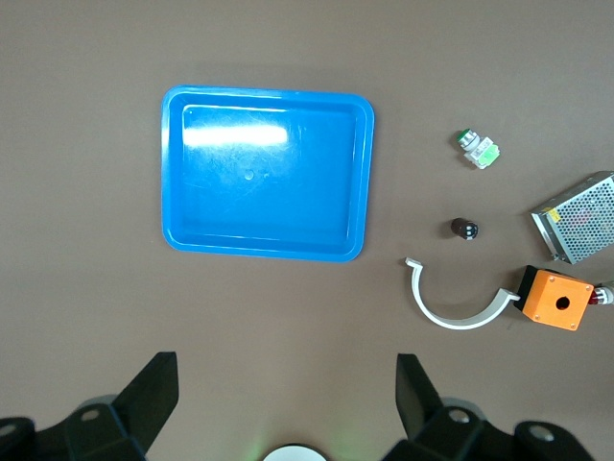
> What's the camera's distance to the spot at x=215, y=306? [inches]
Roughly 26.2 inches from the viewpoint.
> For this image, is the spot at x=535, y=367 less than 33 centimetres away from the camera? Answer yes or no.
no
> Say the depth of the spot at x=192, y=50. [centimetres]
It's 58.8 centimetres away.
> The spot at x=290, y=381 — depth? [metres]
Maybe 0.687 metres.
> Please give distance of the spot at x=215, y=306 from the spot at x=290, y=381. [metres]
0.196 metres
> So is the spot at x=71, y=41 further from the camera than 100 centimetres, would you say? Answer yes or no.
no
